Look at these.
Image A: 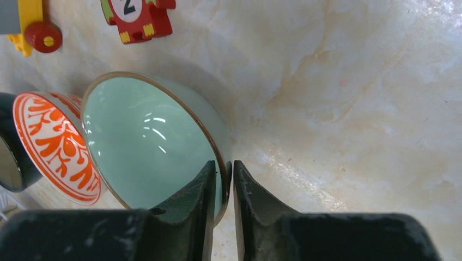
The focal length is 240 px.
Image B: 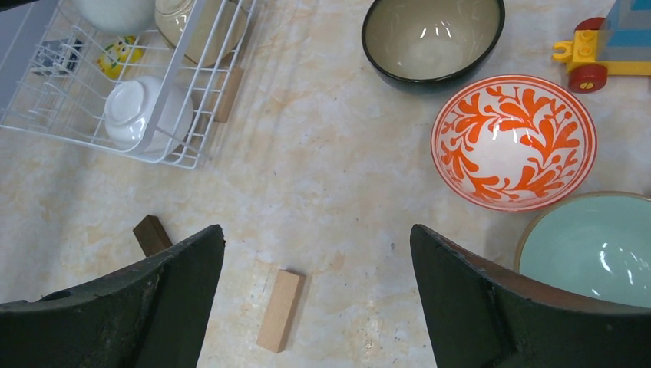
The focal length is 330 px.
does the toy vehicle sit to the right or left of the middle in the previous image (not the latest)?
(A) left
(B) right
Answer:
(A)
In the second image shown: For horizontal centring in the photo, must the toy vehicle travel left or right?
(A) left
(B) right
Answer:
(A)
